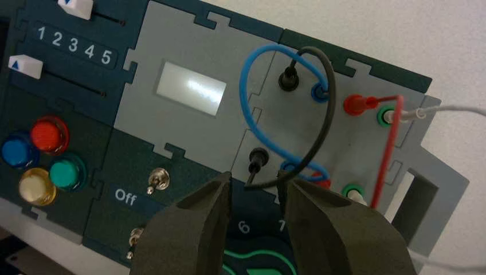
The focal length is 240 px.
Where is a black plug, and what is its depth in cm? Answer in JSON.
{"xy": [289, 77], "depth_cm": 15.1}
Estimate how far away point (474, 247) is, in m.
0.230
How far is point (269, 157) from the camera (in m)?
0.172
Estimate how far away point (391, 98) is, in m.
0.151
